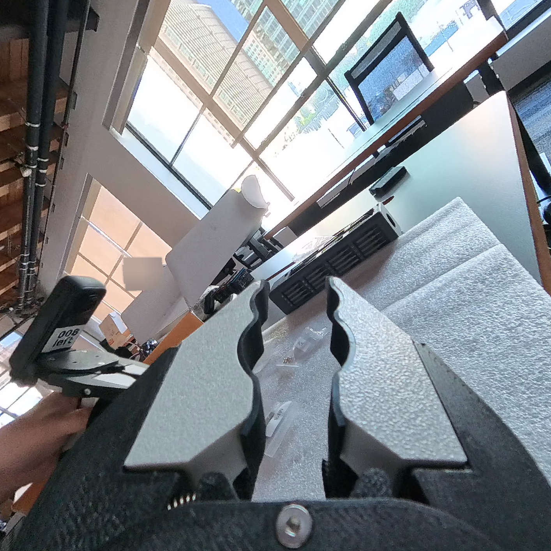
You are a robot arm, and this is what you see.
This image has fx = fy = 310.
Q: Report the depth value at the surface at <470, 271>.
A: Approximately 0.19 meters.
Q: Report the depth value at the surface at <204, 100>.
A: Approximately 3.97 meters.
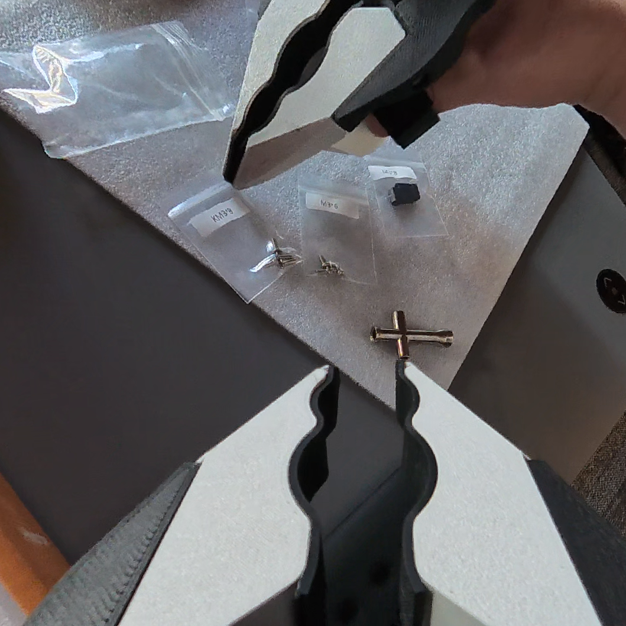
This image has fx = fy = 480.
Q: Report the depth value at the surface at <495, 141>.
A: Approximately 0.35 meters.
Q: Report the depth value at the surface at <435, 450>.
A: Approximately 0.09 meters.
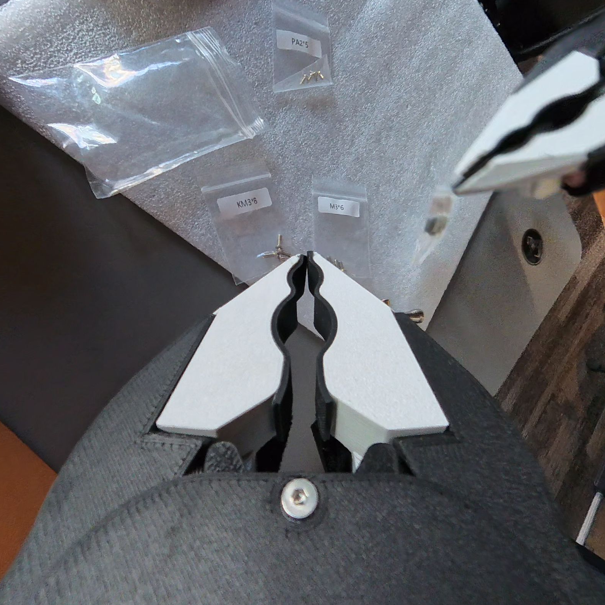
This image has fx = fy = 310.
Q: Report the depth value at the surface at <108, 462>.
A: Approximately 0.06 meters.
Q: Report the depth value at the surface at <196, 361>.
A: Approximately 0.08 meters.
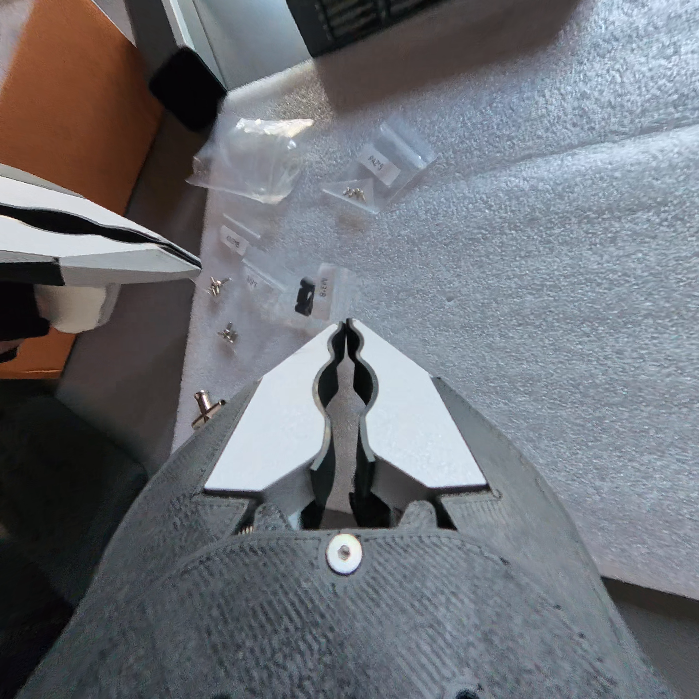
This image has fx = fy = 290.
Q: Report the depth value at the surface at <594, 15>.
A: Approximately 0.14 meters.
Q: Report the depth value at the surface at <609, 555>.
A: Approximately 0.11 meters.
